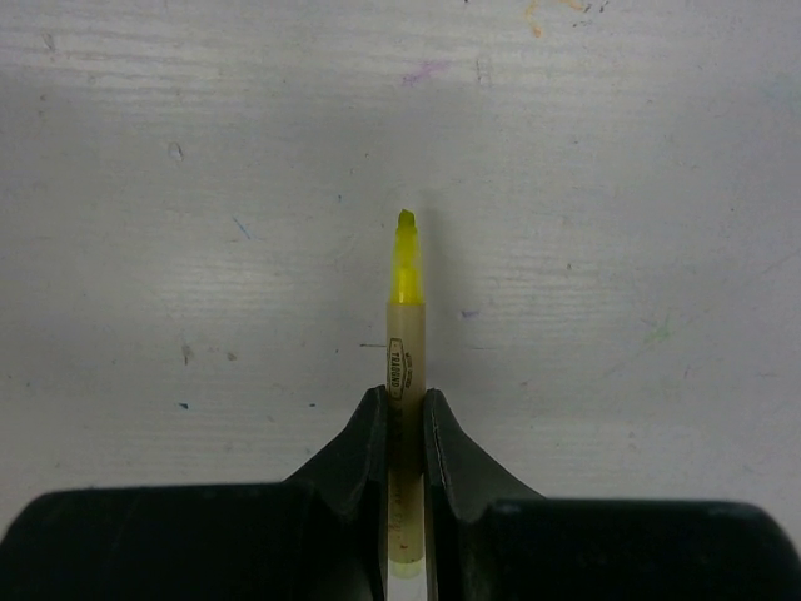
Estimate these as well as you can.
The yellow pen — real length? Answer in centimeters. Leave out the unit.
10.4
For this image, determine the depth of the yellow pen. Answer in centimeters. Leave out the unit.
13.3
